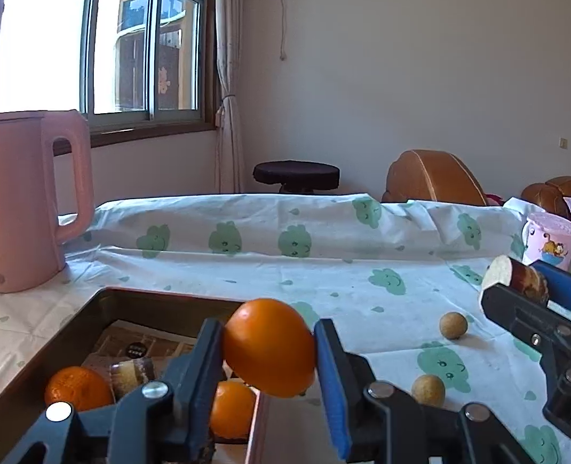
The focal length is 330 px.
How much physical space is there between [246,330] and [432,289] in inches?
12.33

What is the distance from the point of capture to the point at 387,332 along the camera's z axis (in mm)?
280

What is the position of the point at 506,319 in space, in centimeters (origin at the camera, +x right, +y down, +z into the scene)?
(10.2, 3.9, 12.1)

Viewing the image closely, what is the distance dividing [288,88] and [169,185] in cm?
125.3

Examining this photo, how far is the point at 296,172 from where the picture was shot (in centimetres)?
207.8

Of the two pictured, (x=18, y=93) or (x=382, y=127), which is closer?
(x=18, y=93)

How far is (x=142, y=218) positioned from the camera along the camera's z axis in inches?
16.57

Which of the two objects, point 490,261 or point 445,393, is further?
point 490,261

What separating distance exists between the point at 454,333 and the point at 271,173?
6.247ft

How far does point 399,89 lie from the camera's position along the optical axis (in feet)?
7.30

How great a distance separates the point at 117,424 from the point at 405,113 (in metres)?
2.60

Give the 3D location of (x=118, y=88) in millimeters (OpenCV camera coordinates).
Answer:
(-863, -762, 1430)

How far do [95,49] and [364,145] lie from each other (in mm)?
1961

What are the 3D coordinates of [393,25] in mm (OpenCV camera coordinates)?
(849, -1602, 2064)

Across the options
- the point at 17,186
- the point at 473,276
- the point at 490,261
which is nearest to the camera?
the point at 17,186

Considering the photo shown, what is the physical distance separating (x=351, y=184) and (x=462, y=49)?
1478 mm

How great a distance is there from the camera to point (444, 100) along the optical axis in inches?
85.22

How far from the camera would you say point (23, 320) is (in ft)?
0.79

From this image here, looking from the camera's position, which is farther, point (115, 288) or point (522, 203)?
point (522, 203)

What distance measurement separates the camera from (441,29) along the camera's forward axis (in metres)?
1.98

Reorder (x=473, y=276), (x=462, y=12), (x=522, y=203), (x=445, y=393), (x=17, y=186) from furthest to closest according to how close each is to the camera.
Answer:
(x=462, y=12) → (x=522, y=203) → (x=473, y=276) → (x=17, y=186) → (x=445, y=393)

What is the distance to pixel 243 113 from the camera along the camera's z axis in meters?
2.52

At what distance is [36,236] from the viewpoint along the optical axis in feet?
1.01
